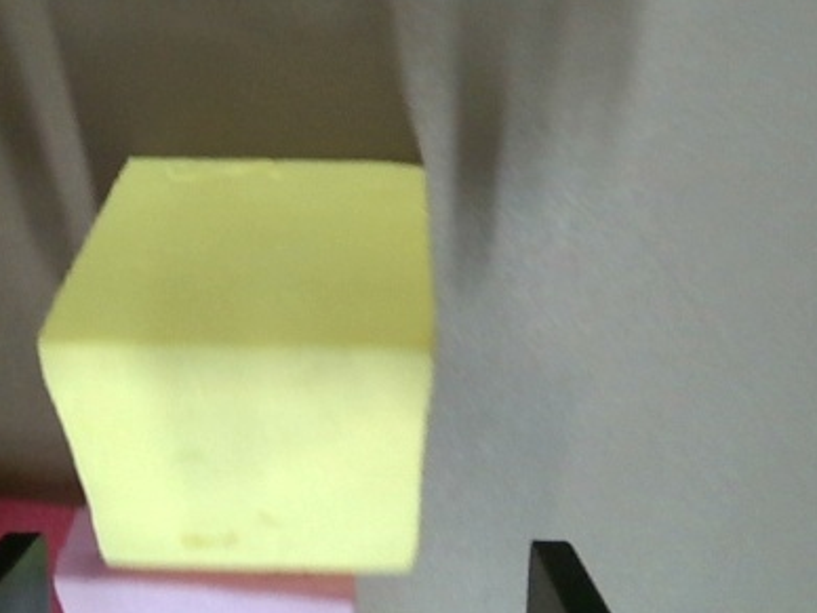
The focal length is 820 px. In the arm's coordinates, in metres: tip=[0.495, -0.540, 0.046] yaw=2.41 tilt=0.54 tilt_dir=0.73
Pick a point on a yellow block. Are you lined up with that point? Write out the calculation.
Yellow block: pixel (241, 369)
Where the gripper would land: (291, 573)
Gap right in the picture ≈ -0.004 m
Gap up in the picture ≈ 0.061 m
Picture right, in the arm's axes = (cos(yaw), sin(yaw)) = (cos(2.41), sin(2.41)) = (-0.744, 0.668)
Picture up, in the arm's axes = (-sin(yaw), cos(yaw)) = (-0.668, -0.744)
Move = gap right · picture right + gap up · picture up = -0.004 · (-0.744, 0.668) + 0.061 · (-0.668, -0.744) = (-0.038, -0.048) m
New position = tip + move = (0.495, -0.540) + (-0.038, -0.048) = (0.457, -0.588) m
Length of the move = √((-0.038)² + (-0.048)²) = 0.061 m
Lined up (within 0.02 m)? 0.061 ≥ 0.02, so no
